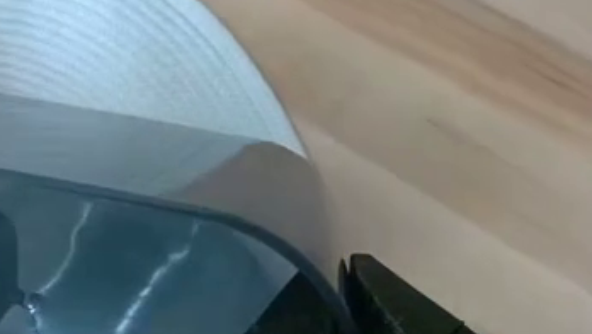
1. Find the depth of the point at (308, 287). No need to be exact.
0.09 m
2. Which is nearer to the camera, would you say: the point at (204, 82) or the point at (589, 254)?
the point at (589, 254)
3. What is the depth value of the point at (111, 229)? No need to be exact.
0.18 m
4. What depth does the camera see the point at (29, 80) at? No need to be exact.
0.27 m
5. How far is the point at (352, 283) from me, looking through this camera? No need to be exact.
0.09 m
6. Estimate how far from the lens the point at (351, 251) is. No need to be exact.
0.24 m
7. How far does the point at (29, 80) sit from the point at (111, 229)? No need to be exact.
0.14 m
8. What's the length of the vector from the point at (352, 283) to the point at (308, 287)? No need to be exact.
0.01 m
